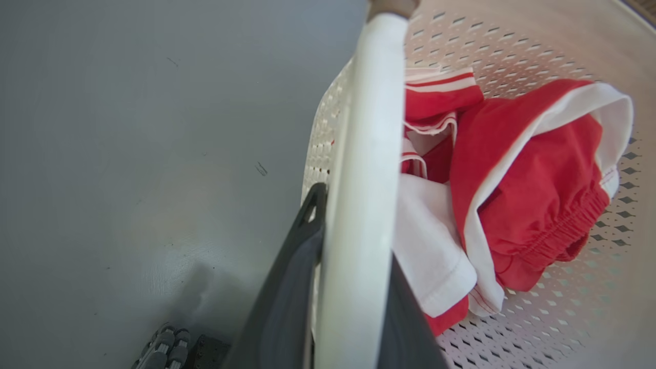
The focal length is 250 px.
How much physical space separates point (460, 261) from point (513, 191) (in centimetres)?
5.1

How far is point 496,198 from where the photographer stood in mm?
149

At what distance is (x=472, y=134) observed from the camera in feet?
0.533

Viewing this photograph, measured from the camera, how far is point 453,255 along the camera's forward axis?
142mm

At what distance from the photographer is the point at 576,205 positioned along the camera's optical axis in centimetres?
14.5

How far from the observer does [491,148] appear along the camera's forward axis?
14.5 centimetres

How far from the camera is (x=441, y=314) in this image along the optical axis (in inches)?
6.04

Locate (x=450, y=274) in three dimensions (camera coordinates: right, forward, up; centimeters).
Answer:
(7.0, 14.1, -5.7)

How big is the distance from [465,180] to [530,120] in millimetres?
47

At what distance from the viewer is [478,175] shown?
0.147 metres

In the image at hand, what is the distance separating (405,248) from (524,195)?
77 mm

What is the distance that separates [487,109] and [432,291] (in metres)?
0.122

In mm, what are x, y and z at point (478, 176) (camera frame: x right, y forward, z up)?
(89, 146, 0)

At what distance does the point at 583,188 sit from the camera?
139mm

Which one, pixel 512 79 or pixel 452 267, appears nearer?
pixel 452 267

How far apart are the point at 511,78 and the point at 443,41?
8.8cm

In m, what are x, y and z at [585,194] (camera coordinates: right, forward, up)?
(0.155, 0.142, -0.011)

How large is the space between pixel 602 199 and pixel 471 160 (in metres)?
0.086

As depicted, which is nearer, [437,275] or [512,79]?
[437,275]

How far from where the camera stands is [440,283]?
5.63 inches
